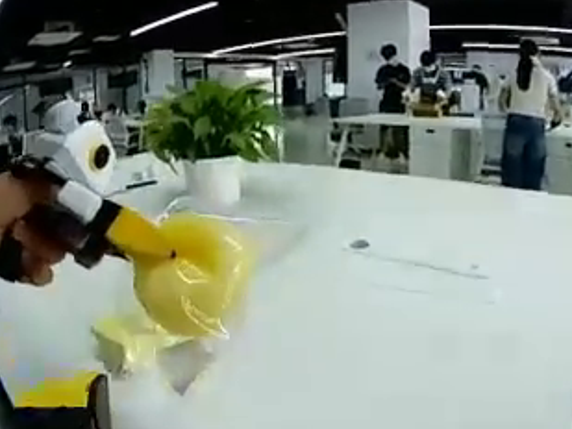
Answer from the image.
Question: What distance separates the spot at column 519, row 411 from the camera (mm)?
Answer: About 278 millimetres.

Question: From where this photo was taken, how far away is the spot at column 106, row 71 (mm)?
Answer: 5557 millimetres from the camera.

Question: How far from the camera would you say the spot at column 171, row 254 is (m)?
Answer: The camera is 0.261 metres from the spot at column 171, row 254.

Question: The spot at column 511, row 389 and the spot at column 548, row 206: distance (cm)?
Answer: approx 75.6 centimetres

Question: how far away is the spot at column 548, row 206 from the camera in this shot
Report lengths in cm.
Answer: About 86.5 centimetres.

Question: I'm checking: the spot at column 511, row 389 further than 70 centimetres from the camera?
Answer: No

